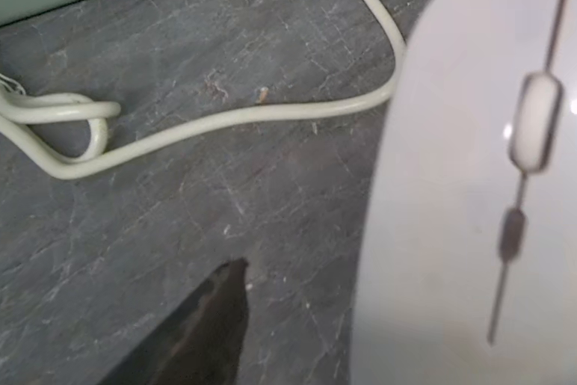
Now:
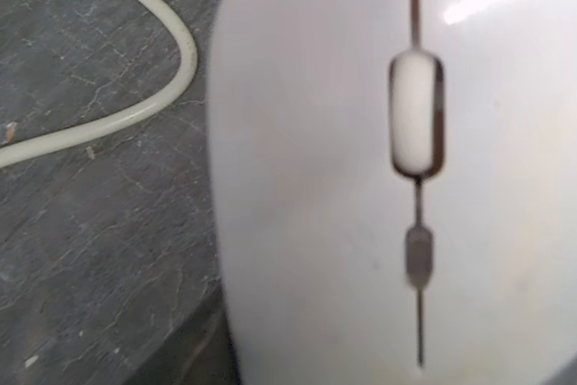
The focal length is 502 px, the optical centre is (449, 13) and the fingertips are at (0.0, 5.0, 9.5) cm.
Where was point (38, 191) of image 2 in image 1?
[273, 148]
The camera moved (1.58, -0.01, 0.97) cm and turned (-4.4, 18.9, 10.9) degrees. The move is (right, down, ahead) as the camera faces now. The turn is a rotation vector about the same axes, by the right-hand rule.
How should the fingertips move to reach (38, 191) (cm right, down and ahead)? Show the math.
Match in image 1: (273, 148)
Lens distortion: small
Corrected for the turn = (273, 148) rotated by (4.4, -18.9, -10.9) degrees = (95, 181)
Disparity in x = 95 - 38 = 57 px
Pixels from centre = 95 - 449 = -354 px
Depth = (focal length × move right - pixels from centre × move ahead) / disparity = (502 × 1.58 - (-354) × 0.97) / 57 = (793.16 - (-343.38)) / 57 = 1136.54 / 57 = 19.9 cm
Right of the camera ≈ -16.4 cm
Down from the camera ≈ 6.7 cm
From the fingertips = (right, down, depth) - fingertips = (-16.4, 6.7, 19.9) - (0.0, 5.0, 9.5) = (-16.4, 1.7, 10.4) cm
Is that point where the fingertips would close? no
